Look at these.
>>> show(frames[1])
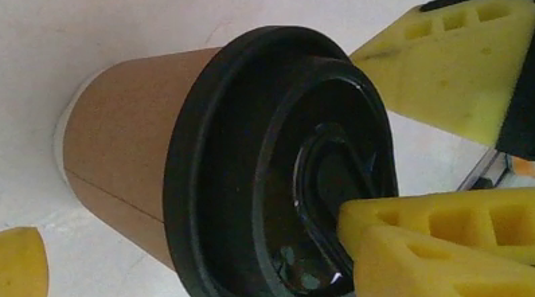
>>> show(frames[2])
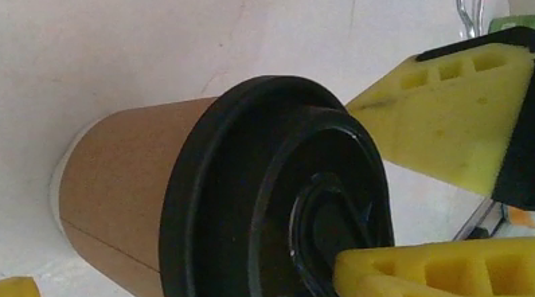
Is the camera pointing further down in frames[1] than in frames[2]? yes
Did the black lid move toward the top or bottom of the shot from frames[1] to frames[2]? bottom
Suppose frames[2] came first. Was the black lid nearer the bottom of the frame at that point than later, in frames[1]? yes
